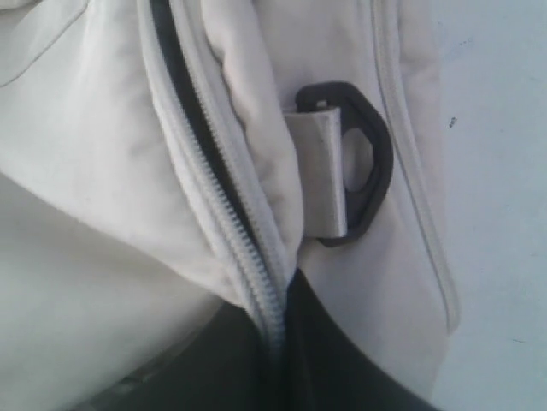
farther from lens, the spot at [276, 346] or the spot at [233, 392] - The spot at [276, 346]
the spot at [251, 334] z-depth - 3.2 inches
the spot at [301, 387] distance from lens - 2.6 inches
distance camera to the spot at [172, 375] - 2.6 inches
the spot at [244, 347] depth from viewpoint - 3.0 inches
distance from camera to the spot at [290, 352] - 3.2 inches
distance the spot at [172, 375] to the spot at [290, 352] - 1.0 inches
